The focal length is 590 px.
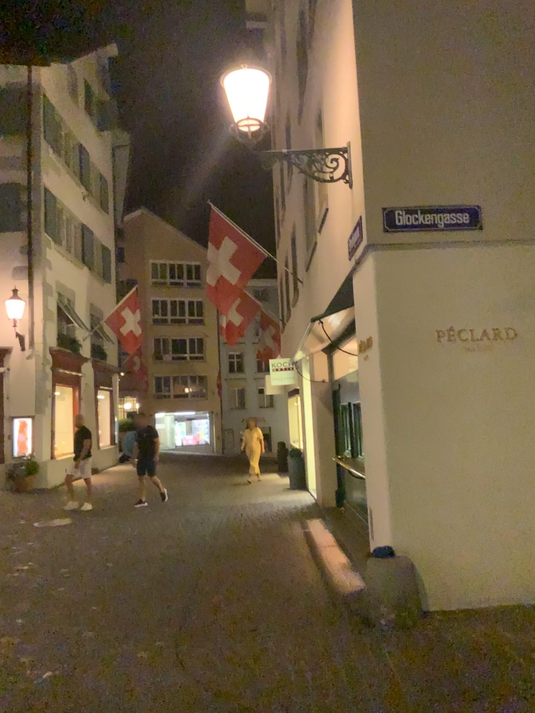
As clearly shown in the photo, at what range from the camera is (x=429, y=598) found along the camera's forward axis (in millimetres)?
4930

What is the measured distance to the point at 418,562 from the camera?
16.1 ft

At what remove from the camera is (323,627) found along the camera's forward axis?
431 centimetres

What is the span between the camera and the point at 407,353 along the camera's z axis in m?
4.96

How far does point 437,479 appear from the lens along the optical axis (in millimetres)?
4812

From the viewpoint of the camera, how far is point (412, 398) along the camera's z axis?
4895mm

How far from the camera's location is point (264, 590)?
16.3 ft

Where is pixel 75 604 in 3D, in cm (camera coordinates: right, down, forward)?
(-155, 208, 483)

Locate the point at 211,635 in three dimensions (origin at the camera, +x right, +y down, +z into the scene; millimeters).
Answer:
(-395, 2075, 4309)

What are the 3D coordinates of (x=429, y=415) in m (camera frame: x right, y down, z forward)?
(1.33, 0.54, 4.85)

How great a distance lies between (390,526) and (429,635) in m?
0.97

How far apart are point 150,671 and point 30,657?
847 mm

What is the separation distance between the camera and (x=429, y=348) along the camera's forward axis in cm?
492

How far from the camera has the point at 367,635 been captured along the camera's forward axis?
164 inches
